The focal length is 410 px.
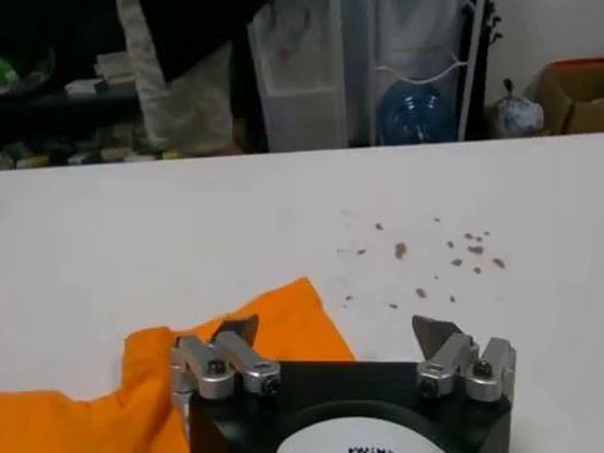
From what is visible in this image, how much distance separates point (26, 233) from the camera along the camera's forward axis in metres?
0.382

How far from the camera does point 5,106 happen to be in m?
1.572

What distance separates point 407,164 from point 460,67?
116.4 cm

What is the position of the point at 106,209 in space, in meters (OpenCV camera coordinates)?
(-0.186, -0.016, 0.393)

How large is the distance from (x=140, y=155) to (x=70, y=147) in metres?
0.363

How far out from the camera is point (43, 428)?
0.234 meters

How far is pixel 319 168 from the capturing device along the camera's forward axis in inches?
15.83

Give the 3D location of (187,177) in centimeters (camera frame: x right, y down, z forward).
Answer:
(-11.6, -4.9, 41.9)

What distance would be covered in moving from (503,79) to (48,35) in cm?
184.0

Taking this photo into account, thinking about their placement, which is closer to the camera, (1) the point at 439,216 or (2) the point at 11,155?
(1) the point at 439,216

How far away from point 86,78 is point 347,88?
110.3 cm

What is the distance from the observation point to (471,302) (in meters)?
0.261

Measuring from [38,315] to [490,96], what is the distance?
1740 mm

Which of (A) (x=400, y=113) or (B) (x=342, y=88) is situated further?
(A) (x=400, y=113)

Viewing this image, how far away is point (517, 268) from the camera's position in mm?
278

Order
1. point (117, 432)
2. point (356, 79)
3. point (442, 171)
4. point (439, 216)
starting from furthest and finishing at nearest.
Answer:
1. point (356, 79)
2. point (442, 171)
3. point (439, 216)
4. point (117, 432)

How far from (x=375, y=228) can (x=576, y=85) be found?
1.678 meters

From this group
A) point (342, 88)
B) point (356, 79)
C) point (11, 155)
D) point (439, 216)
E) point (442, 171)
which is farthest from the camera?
point (11, 155)

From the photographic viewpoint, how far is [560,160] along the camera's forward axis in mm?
364

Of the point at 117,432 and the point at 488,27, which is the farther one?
the point at 488,27

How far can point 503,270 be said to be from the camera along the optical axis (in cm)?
27.8

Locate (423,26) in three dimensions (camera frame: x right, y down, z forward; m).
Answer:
(0.466, -0.761, 1.536)

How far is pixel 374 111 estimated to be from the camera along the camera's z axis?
61.14 inches
